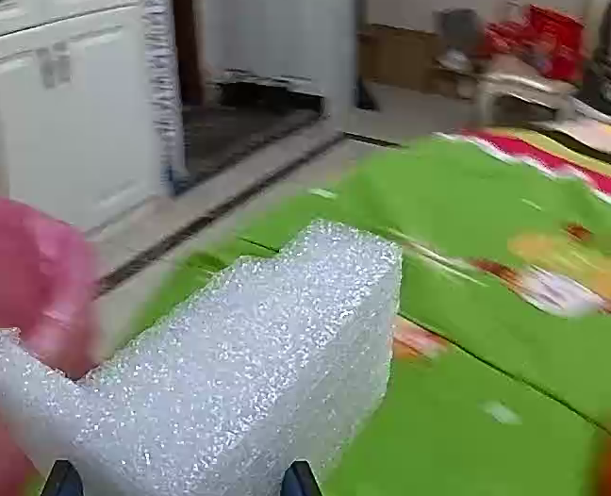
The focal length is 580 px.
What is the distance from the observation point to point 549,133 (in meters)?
0.654

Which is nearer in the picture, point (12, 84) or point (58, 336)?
point (58, 336)

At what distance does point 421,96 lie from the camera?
3.800m

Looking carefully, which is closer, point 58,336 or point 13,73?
point 58,336

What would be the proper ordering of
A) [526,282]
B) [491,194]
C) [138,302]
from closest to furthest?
1. [526,282]
2. [491,194]
3. [138,302]

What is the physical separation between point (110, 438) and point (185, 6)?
134.95 inches

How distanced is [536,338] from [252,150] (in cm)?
251.7

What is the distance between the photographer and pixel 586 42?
236.5 cm

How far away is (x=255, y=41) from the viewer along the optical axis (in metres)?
3.229

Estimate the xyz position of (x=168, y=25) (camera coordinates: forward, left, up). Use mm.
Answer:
(2133, 497, 888)

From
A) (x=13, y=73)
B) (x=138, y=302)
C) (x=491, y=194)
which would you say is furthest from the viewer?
(x=138, y=302)

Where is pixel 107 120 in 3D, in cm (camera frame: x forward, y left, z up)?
(180.8, 63.3, 43.6)

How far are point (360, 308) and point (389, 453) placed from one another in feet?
0.464

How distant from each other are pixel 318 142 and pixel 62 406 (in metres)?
2.857

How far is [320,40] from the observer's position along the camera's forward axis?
120.95 inches

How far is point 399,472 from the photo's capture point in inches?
8.89

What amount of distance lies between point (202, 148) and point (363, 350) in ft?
8.823

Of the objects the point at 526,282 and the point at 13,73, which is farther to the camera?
the point at 13,73

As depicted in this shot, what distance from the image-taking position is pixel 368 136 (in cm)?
300.5

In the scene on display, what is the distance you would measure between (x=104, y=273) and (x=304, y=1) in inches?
78.83

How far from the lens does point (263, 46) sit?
3.232m

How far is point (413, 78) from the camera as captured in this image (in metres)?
3.934

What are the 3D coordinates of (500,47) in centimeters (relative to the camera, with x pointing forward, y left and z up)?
(319.8, -119.3, 120.2)
